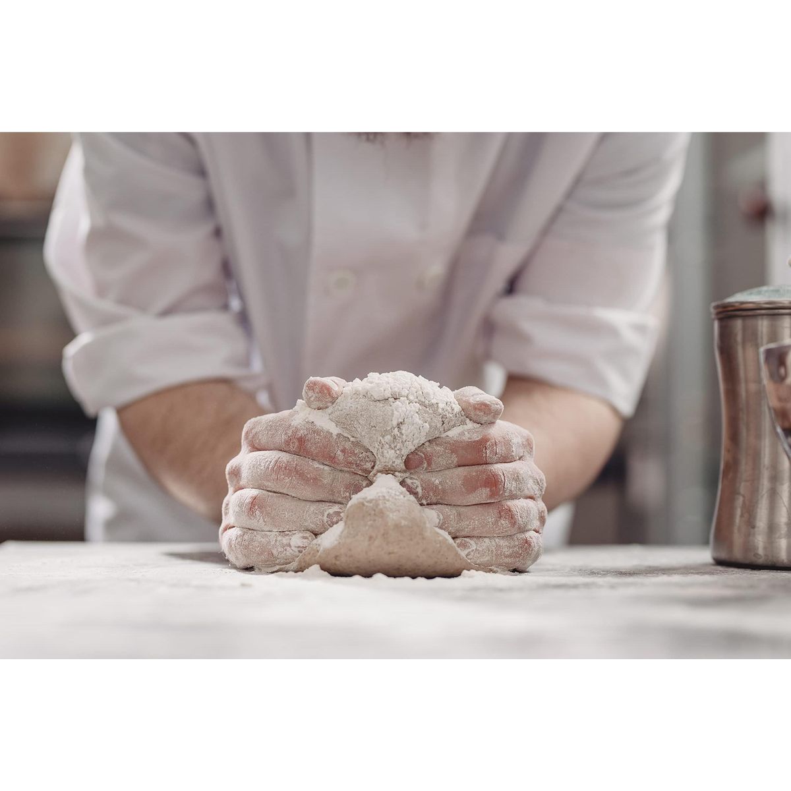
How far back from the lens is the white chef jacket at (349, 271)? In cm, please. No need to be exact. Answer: Approximately 106 cm.
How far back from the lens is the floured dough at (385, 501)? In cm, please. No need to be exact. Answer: Approximately 79 cm.
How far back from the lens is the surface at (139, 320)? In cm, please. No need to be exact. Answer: Approximately 104 cm.
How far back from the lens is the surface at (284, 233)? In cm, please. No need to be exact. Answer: Approximately 109 cm.
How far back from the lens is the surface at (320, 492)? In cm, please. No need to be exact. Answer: Approximately 81 cm.
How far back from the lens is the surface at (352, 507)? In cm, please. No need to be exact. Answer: Approximately 79 cm.
